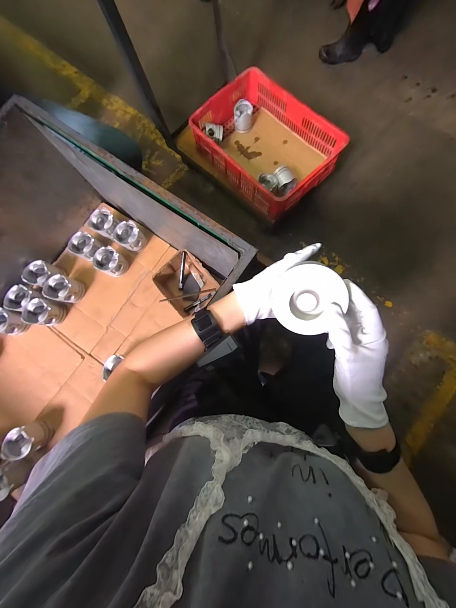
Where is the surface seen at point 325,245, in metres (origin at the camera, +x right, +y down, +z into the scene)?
(0.515, -0.308, 1.138)

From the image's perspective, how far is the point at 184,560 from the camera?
14.5cm

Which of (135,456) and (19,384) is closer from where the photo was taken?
(135,456)

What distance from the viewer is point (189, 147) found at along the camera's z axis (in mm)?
1079

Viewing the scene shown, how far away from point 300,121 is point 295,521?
1.325 m

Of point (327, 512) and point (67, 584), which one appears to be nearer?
point (67, 584)

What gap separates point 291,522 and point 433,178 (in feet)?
5.665

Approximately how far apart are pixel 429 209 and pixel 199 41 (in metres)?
1.708

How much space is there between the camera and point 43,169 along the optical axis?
2.252 ft

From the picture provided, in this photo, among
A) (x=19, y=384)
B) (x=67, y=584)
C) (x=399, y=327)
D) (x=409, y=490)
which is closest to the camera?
(x=67, y=584)

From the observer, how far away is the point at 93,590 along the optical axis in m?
0.124

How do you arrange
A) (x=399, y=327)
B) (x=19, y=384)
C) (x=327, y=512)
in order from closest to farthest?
(x=327, y=512)
(x=19, y=384)
(x=399, y=327)

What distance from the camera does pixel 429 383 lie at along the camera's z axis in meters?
1.027

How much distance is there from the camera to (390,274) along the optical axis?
42.68 inches

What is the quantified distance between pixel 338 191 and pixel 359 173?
6.23 inches

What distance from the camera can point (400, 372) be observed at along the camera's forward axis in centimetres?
100.6

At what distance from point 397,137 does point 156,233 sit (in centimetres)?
140.6

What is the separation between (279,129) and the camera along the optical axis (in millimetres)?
1058

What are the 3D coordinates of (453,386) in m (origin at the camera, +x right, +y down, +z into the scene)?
(1.071, 0.392, 1.020)

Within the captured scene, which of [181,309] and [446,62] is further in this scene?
[446,62]

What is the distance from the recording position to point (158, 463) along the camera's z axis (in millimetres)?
231

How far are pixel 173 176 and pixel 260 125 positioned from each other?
1.759 feet

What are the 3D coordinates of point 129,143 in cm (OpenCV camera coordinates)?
(-38.8, -62.8, 84.3)
